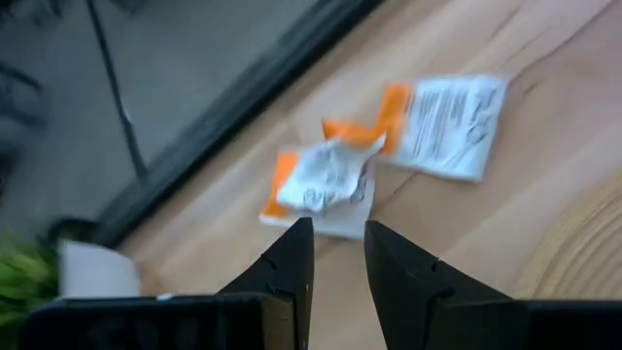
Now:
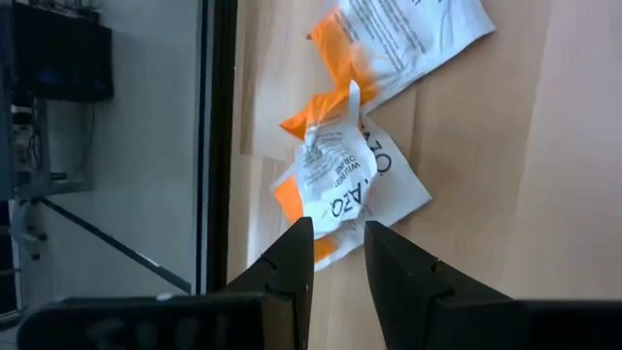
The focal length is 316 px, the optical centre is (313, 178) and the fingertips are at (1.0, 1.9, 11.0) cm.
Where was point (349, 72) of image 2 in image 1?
[388, 128]
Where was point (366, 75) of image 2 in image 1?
[396, 139]
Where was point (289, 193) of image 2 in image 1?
[287, 163]
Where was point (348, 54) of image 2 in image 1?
[396, 118]
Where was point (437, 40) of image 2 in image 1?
[447, 159]
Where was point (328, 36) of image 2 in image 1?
[394, 97]
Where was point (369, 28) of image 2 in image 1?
[421, 116]
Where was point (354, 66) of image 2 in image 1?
[394, 127]
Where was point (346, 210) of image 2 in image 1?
[313, 201]
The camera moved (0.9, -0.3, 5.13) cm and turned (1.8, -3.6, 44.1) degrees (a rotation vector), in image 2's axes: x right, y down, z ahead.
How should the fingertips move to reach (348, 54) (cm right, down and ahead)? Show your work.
Same point in image 1: (396, 118)
Lens distortion: small
With the camera's turn undone = (396, 118) rotated by (-1.8, 3.6, -44.1) degrees = (353, 78)
Disparity in y = 78 − 54 = 24 px
Pixels from centre = 78 − 178 = -100 px
Depth = (focal length × move down − pixels from centre × move ahead) ÷ disparity = (316 × (-0.3) − (-100) × 5.13) ÷ 24 = (-94.8 − (-513)) ÷ 24 = 418.2 ÷ 24 = 17.4 cm
Right of the camera = (x − centre x) × depth ÷ focal length = (348 − 313) × 17.4 ÷ 316 = 1.9 cm
Down from the camera = (y − centre y) × depth ÷ focal length = (54 − 178) × 17.4 ÷ 316 = -6.8 cm
From the fingertips = (right, down, depth) − fingertips = (1.9, -6.8, 17.4) − (1.0, 1.9, 11.0) = (0.9, -8.7, 6.4) cm
Between the fingers? no
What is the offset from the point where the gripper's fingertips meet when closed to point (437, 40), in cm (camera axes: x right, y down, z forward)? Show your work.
Same point in image 1: (447, 159)
Lens distortion: small
With the camera's turn undone = (447, 159) rotated by (-1.8, 3.6, -44.1) degrees = (419, 71)
Disparity in y = 71 − 40 = 31 px
Pixels from centre = 71 − 178 = -107 px
Depth = (focal length × move down − pixels from centre × move ahead) ÷ disparity = (316 × (-0.3) − (-107) × 5.13) ÷ 31 = (-94.8 − (-548.91)) ÷ 31 = 454.11 ÷ 31 = 14.6 cm
Right of the camera = (x − centre x) × depth ÷ focal length = (437 − 313) × 14.6 ÷ 316 = 5.7 cm
Down from the camera = (y − centre y) × depth ÷ focal length = (40 − 178) × 14.6 ÷ 316 = -6.4 cm
From the fingertips = (right, down, depth) − fingertips = (5.7, -6.4, 14.6) − (1.0, 1.9, 11.0) = (4.7, -8.3, 3.6) cm
Between the fingers? no
